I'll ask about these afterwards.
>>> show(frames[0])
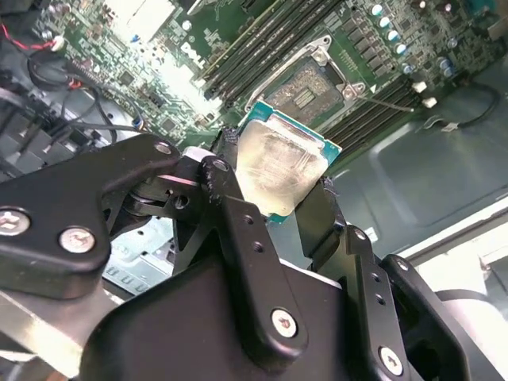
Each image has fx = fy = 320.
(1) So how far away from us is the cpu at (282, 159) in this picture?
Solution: ~14.2 centimeters
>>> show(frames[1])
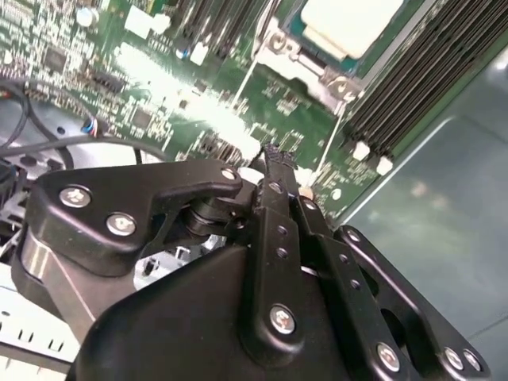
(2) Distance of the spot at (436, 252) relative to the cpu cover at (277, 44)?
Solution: ~21.4 centimeters
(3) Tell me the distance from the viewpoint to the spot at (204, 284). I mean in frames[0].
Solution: ~7.0 centimeters
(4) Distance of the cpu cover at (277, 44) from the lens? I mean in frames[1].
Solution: ~17.6 centimeters
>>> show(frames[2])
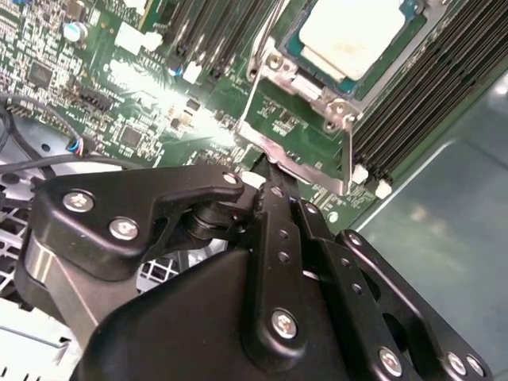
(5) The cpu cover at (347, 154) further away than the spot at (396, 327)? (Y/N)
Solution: Y
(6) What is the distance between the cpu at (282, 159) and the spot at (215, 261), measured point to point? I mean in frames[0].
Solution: ~7.5 centimeters
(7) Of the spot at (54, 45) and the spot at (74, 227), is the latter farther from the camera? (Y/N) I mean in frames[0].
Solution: N
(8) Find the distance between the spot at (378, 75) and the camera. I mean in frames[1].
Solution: ~18.8 centimeters
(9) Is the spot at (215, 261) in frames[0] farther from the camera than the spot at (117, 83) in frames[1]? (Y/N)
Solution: N
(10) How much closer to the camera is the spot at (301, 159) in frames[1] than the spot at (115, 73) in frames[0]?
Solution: 7.9 centimeters
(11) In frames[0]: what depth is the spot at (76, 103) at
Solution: ~31.9 centimeters
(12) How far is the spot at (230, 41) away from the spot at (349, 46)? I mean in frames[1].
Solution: ~6.7 centimeters
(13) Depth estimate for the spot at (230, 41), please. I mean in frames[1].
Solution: ~17.9 centimeters
